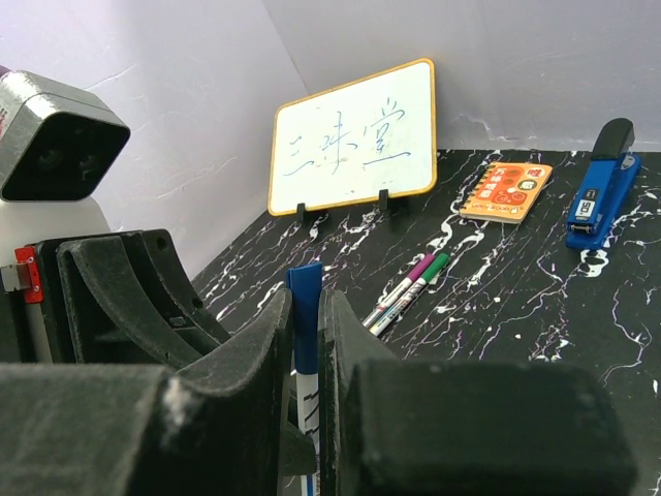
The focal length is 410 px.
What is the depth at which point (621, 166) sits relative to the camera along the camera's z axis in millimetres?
446

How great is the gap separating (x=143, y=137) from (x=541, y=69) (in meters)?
0.59

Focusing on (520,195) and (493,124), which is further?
(493,124)

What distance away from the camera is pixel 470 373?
0.03 m

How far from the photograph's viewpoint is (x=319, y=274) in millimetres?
143

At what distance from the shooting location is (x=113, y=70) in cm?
60.9

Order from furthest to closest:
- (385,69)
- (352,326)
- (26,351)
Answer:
(385,69) → (26,351) → (352,326)

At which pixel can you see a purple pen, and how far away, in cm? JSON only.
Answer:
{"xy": [405, 284], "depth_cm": 46.7}

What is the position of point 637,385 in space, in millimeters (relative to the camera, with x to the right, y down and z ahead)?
(226, 99, 296)

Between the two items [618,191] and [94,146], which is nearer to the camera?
[94,146]

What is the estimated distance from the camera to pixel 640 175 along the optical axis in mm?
439

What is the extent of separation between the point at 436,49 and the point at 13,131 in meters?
0.58

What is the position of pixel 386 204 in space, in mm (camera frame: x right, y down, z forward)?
(78, -67, 570)

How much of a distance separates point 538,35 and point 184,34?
531 mm

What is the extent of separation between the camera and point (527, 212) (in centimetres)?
46.7

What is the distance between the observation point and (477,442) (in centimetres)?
3.0

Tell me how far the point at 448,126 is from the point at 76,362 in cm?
62.6

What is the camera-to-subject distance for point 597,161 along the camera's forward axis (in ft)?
1.36
